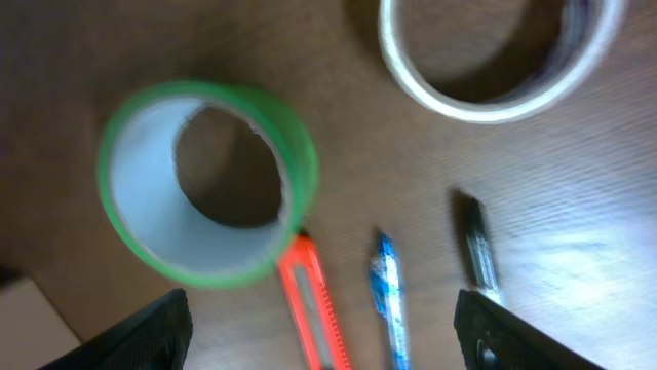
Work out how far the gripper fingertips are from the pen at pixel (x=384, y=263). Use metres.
0.102m

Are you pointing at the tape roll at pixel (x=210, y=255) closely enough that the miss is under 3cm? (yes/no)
no

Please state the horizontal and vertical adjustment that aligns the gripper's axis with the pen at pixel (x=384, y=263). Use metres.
right by 0.033m; down by 0.050m

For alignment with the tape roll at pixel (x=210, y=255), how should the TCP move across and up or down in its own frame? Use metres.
left by 0.056m; down by 0.028m

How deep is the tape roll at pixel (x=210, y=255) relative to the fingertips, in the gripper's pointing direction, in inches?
2.4in

